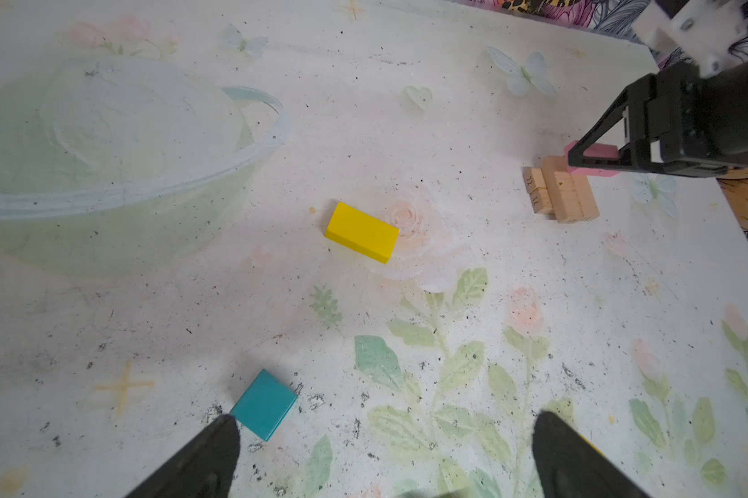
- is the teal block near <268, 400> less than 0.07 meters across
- Yep.
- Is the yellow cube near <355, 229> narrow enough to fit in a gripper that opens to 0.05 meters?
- Yep.
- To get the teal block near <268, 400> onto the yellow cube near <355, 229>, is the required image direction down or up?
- Up.
